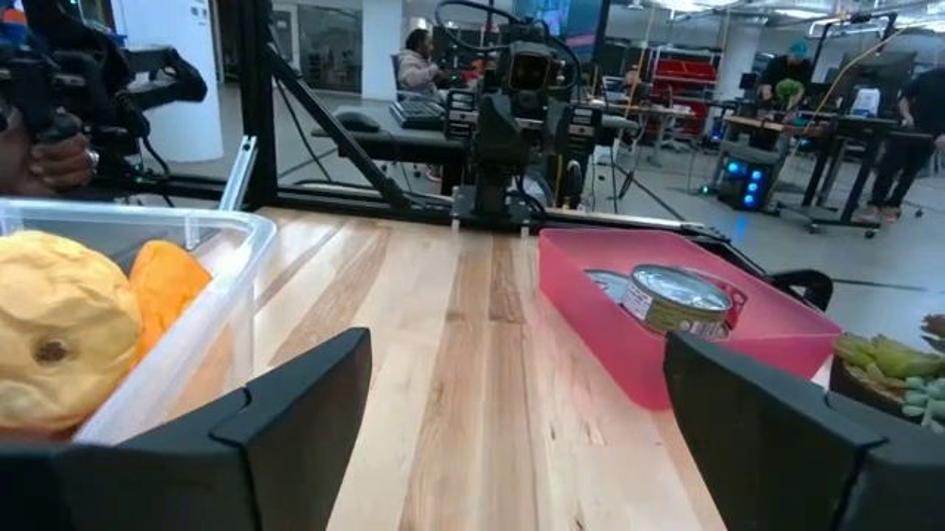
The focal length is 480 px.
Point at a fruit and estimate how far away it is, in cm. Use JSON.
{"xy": [70, 314], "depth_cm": 15.2}
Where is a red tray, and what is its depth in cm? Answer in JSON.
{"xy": [595, 316], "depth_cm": 43.6}
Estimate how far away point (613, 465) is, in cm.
32.0
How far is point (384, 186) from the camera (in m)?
0.739
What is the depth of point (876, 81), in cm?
374.7
